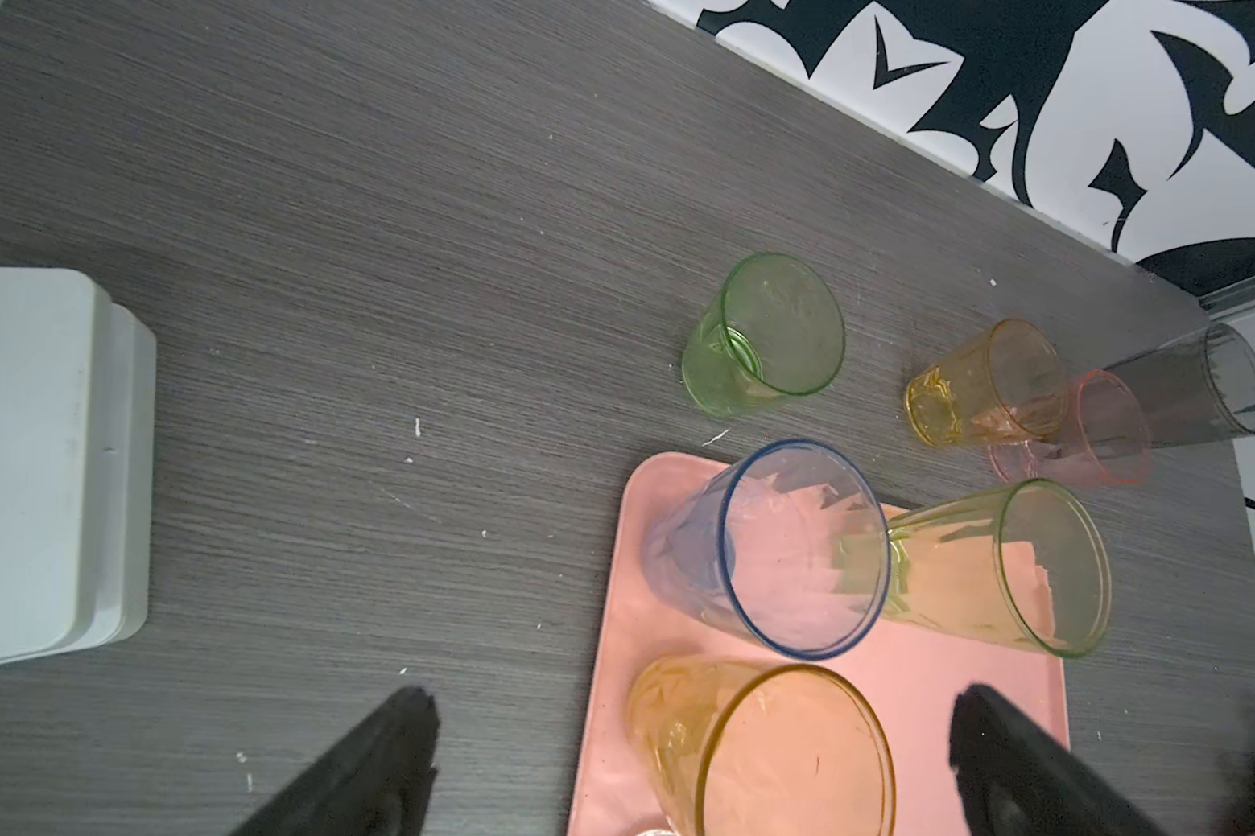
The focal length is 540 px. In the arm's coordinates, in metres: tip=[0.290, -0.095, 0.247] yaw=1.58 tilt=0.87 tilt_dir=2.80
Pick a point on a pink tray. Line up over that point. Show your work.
Pink tray: pixel (908, 665)
Where the gripper would land: (521, 645)
Error right in the image ≈ 0.274 m
Error up in the image ≈ -0.020 m
Image right, in the arm's axes = (cos(yaw), sin(yaw)) = (cos(1.58), sin(1.58)) = (-0.009, 1.000)
Image up, in the arm's axes = (-sin(yaw), cos(yaw)) = (-1.000, -0.009)
Move = error right * image right + error up * image up = 0.274 * (-0.009, 1.000) + (-0.020) * (-1.000, -0.009) = (0.018, 0.274) m
Goal = tip + move = (0.290, -0.095) + (0.018, 0.274) = (0.308, 0.179) m
Distance to move = sqrt(0.018^2 + 0.274^2) = 0.275 m
Lined up before the move (within 0.02 m)? 0.275 >= 0.02, so no
